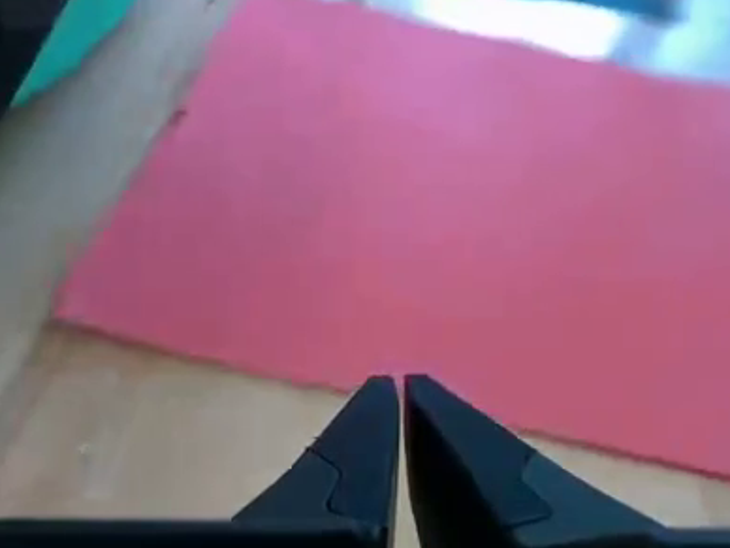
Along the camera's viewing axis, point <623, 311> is 23.5 cm out.
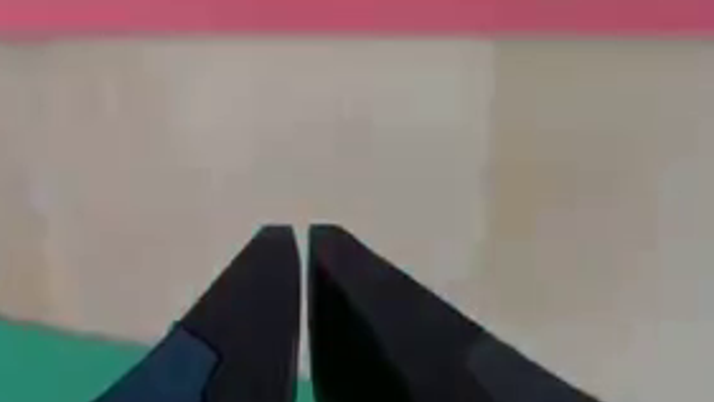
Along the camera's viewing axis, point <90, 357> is 17.9 cm out.
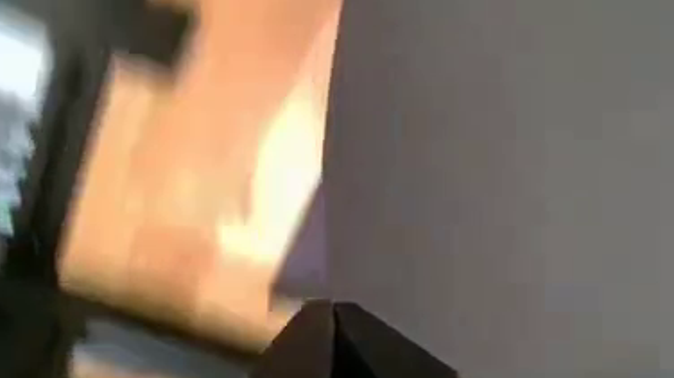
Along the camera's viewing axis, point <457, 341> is 25.3 cm out.
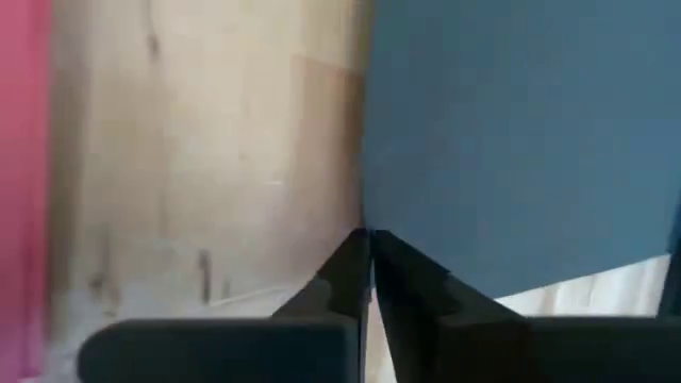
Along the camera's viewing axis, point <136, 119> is 7.6 cm out.
